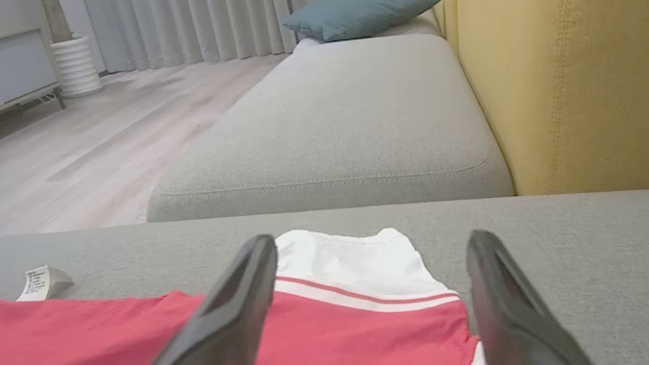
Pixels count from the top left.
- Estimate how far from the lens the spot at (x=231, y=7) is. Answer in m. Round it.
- About 3.85 m.
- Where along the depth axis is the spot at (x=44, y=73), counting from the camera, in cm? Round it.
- Its depth is about 303 cm.
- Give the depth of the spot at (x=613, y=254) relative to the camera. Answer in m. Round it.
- Roughly 0.35 m from the viewpoint.
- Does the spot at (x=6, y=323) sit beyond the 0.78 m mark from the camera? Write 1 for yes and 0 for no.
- 0
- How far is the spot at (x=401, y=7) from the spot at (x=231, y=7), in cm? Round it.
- Around 246 cm, point to point.
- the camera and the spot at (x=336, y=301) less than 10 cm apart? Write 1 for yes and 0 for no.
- 0
